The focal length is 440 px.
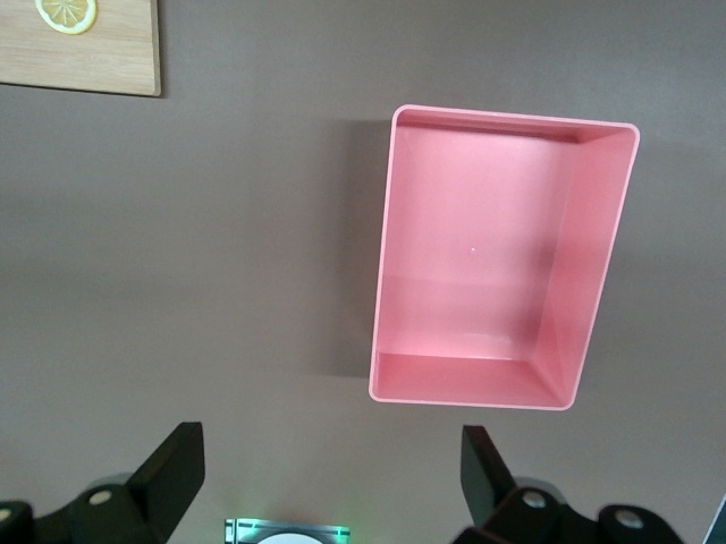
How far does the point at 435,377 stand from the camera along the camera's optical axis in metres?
0.546

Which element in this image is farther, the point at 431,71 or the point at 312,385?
the point at 312,385

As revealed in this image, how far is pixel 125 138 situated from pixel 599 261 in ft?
1.809

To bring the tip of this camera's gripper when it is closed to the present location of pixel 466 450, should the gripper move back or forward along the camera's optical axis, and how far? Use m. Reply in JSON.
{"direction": "back", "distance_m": 0.024}

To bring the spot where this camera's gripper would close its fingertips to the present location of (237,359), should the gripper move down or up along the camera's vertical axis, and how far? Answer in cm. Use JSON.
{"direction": "down", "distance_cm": 5.7}

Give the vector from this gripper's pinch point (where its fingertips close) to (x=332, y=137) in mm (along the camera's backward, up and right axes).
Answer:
(-347, 218, -27)

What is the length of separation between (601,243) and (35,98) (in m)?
0.648

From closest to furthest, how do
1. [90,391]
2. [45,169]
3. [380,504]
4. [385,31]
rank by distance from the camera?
[385,31], [45,169], [90,391], [380,504]

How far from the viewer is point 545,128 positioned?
1.594 ft

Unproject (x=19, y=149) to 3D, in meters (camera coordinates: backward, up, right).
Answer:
(-0.507, 0.146, -0.403)

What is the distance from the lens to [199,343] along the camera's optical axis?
586 mm

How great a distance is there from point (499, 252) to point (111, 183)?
0.481 m

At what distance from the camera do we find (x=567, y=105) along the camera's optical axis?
0.503 metres

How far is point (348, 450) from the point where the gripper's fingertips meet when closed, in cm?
51.8

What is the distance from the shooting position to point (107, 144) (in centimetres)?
50.7

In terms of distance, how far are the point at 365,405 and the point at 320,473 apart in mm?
136

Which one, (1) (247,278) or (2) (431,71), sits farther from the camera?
(1) (247,278)

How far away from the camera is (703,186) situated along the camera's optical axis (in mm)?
534

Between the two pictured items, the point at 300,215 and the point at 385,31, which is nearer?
the point at 385,31

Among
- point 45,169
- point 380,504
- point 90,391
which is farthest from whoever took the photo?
point 380,504

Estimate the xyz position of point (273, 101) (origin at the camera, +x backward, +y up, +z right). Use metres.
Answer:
(-0.497, 0.196, -0.104)

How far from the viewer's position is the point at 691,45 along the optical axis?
486 mm

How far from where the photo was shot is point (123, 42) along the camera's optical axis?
0.466 metres

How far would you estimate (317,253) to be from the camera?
1.811 feet

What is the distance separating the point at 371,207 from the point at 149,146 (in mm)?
270

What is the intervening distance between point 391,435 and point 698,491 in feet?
1.606

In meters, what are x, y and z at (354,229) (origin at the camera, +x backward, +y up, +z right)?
(-0.543, 0.055, -0.014)
